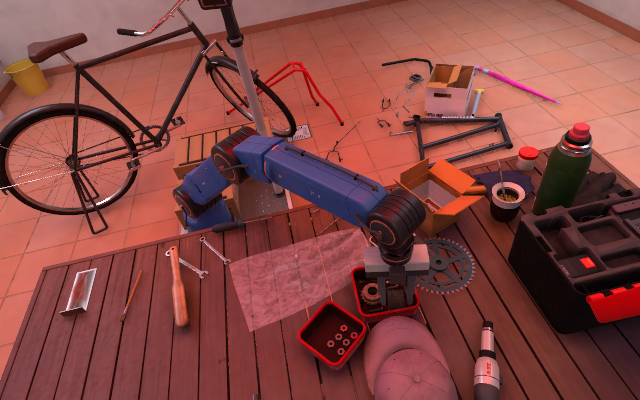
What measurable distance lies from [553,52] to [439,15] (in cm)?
120.6

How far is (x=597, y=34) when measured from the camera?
10.695 ft

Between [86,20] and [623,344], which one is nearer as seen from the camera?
[623,344]

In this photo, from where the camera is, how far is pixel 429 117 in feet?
9.01

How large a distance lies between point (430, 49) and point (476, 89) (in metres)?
0.79

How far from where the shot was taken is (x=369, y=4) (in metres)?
4.27

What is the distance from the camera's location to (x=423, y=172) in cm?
116.4

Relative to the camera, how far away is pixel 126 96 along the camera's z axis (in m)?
3.58

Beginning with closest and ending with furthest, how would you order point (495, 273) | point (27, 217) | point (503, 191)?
1. point (495, 273)
2. point (503, 191)
3. point (27, 217)

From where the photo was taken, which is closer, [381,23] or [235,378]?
[235,378]

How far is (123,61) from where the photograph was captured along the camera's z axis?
4157mm

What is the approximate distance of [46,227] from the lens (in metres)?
2.47

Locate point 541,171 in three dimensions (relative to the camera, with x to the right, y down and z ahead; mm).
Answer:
(679, -87, 1244)

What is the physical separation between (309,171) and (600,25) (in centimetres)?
371.3

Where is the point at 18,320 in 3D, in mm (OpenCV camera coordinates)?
(-1484, 593, 1998)

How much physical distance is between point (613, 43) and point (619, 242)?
121.59 inches

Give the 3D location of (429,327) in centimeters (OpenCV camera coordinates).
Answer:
(25.5, 29.7, 94.5)

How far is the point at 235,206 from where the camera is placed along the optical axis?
187.1 centimetres

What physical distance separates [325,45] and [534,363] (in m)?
3.46

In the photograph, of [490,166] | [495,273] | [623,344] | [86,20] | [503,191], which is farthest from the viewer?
[86,20]

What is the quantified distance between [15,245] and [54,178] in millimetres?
608

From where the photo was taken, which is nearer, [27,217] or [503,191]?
[503,191]

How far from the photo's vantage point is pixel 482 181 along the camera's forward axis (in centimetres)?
121.6
